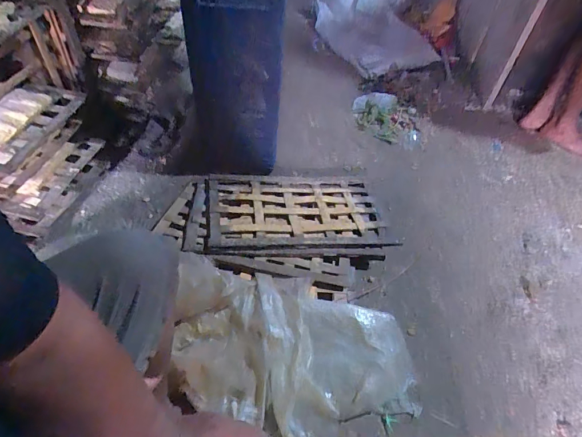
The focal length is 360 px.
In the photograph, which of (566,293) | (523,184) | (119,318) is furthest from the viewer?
(523,184)

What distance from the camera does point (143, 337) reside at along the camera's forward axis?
0.443m

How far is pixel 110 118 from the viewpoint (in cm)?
116.4

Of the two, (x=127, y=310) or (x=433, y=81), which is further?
(x=433, y=81)

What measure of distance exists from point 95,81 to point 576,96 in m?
1.837

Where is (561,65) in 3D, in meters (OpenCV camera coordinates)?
(1.116, -0.632, 1.487)

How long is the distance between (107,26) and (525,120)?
1647mm

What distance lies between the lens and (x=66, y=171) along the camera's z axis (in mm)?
993

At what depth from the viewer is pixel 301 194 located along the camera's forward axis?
113.2 centimetres

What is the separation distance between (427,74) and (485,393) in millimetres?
1484

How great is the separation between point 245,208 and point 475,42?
4.659ft

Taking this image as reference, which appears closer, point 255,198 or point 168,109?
point 255,198

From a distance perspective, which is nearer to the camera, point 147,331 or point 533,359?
point 147,331

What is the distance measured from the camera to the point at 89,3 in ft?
3.209

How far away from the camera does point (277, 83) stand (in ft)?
3.290

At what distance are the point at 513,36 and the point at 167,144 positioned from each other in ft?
4.891

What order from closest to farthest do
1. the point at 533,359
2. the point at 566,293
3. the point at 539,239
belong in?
the point at 533,359 < the point at 566,293 < the point at 539,239

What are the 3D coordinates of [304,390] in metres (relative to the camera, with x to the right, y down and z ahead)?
(0.028, 0.355, 0.744)

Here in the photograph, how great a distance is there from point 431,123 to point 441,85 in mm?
455

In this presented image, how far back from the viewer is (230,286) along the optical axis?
2.461 feet

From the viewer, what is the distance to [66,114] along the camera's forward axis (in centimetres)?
92.0

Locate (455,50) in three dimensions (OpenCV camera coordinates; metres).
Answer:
(0.784, -0.800, 1.712)

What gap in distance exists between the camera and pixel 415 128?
1448 millimetres
